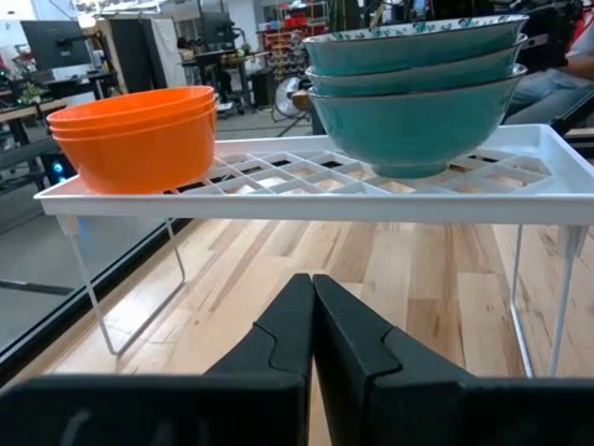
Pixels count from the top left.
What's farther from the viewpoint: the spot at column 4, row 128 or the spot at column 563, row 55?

the spot at column 4, row 128

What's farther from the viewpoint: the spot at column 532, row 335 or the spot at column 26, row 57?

the spot at column 26, row 57

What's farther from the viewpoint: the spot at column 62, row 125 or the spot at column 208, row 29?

the spot at column 208, row 29

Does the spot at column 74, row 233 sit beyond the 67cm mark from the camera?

nope

